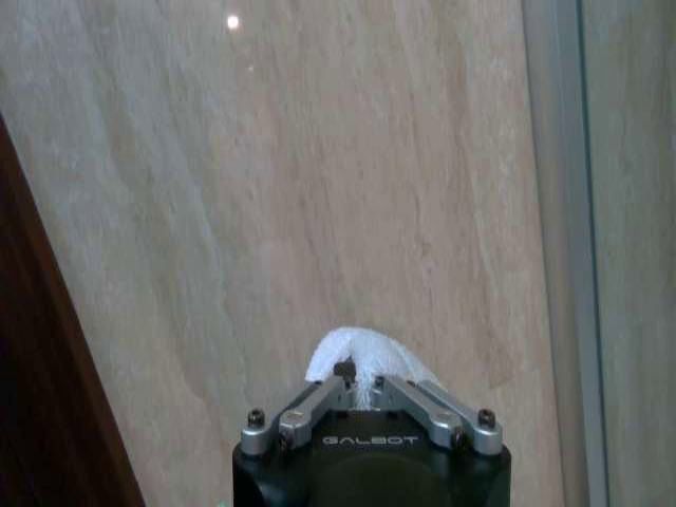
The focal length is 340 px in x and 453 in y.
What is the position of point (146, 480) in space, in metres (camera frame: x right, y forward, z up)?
(-0.196, 0.342, -0.165)

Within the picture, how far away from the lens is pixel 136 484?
1.131 feet

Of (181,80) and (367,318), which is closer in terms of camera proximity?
(181,80)

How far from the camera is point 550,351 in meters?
0.37

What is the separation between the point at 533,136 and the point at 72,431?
1.577 feet

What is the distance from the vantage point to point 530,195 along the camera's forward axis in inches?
13.66

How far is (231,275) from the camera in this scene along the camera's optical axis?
1.064 feet

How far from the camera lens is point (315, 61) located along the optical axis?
1.011ft

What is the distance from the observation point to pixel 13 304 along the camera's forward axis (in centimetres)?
28.6

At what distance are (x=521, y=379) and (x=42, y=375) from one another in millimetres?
468

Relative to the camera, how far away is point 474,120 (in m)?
0.33

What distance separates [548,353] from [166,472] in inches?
16.15

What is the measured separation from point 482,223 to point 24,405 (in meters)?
0.43

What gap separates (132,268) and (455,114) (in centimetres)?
32.2

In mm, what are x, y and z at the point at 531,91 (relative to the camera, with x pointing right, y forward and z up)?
(181, 324, 121)

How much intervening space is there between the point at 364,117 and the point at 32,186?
29.7 centimetres

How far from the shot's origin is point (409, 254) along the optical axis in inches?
13.57

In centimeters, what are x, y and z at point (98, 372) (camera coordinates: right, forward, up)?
(-23.0, 32.2, -7.9)

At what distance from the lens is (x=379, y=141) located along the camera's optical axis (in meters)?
0.33
